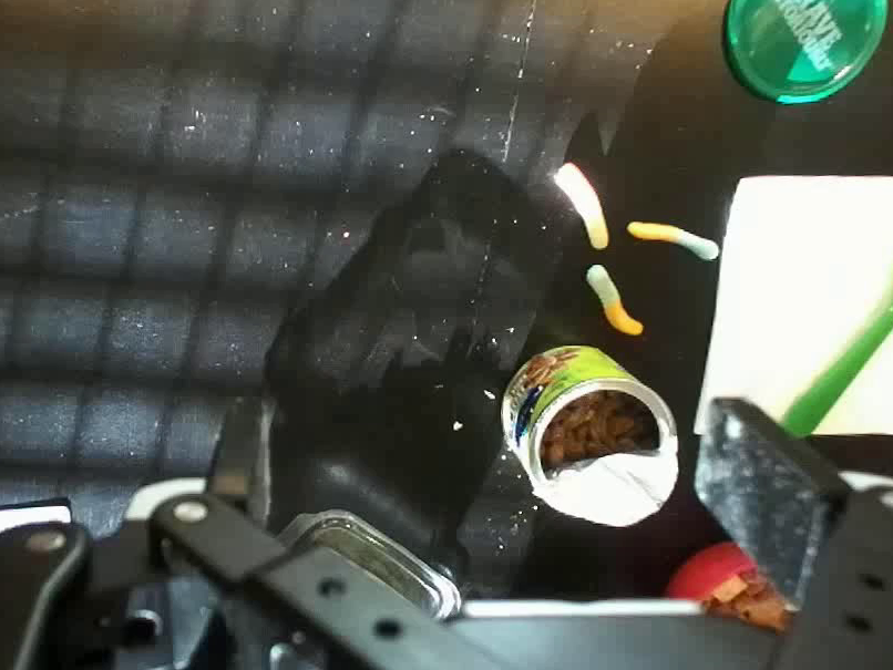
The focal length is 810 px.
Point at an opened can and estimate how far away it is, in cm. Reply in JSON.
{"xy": [575, 371], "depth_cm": 45.9}
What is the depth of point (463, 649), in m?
0.078
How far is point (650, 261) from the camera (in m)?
0.485
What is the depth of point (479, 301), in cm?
48.9
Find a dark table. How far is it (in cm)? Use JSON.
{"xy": [122, 203], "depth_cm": 46.5}
